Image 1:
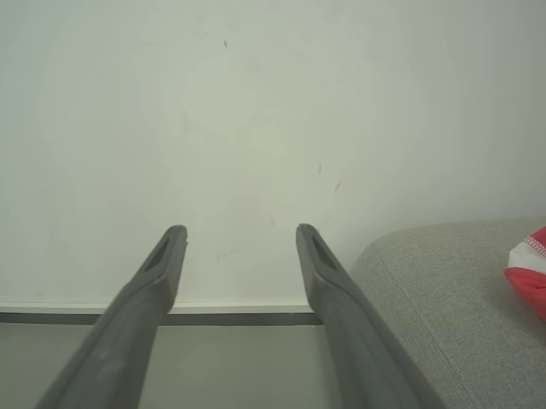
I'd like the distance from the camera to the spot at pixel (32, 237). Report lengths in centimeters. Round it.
55 centimeters
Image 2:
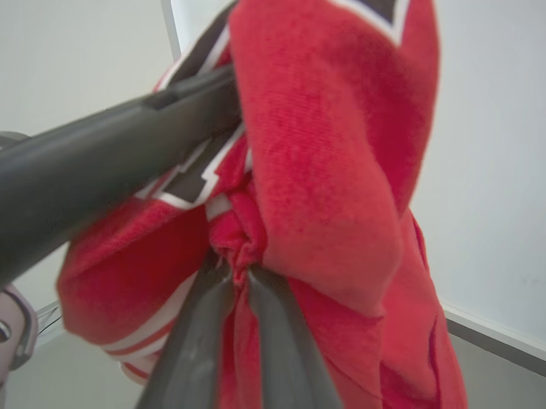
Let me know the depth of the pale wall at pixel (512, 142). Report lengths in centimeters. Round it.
42 centimeters
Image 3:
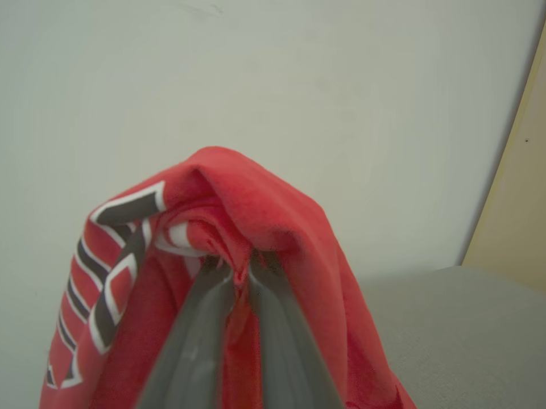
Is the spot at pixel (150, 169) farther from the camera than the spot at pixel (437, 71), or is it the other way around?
the spot at pixel (437, 71)
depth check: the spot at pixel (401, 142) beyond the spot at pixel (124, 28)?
yes
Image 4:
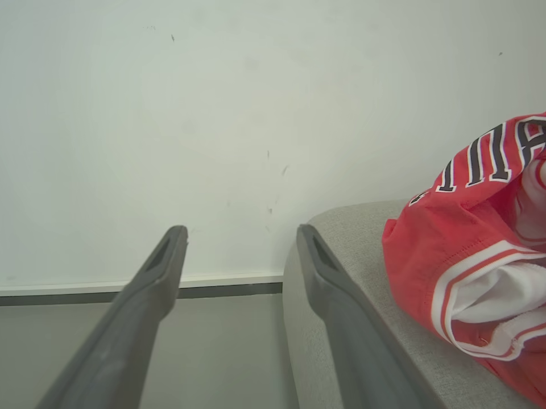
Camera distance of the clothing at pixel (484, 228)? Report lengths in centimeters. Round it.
19 centimeters
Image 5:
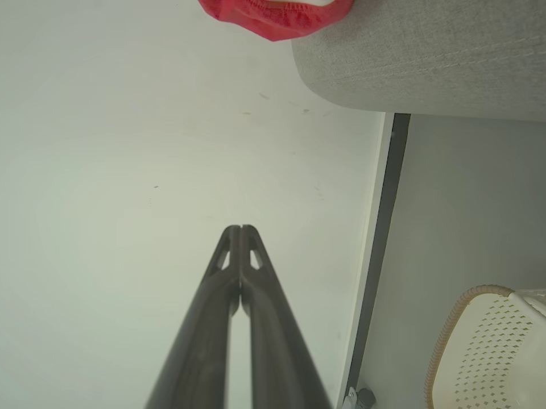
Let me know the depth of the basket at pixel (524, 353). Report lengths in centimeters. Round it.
43 centimeters
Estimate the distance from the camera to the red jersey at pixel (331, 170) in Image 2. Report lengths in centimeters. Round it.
7 centimeters
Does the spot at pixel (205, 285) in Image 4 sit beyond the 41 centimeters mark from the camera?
yes
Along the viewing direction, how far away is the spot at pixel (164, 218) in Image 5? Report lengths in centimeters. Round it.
60 centimeters
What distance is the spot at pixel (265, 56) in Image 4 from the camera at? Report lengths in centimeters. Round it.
45 centimeters
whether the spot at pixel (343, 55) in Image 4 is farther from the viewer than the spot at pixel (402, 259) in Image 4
yes
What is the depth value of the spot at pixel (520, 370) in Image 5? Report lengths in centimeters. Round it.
44 centimeters
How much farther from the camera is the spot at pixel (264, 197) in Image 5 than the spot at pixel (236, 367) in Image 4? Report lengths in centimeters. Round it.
10 centimeters
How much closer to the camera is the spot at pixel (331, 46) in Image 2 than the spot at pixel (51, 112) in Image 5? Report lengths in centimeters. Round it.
42 centimeters
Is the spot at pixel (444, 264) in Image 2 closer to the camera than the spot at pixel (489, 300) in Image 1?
no
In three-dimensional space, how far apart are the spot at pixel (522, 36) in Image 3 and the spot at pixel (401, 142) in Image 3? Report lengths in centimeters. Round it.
47 centimeters
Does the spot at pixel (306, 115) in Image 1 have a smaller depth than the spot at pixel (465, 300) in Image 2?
yes
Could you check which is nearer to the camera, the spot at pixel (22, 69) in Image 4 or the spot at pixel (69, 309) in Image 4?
the spot at pixel (22, 69) in Image 4
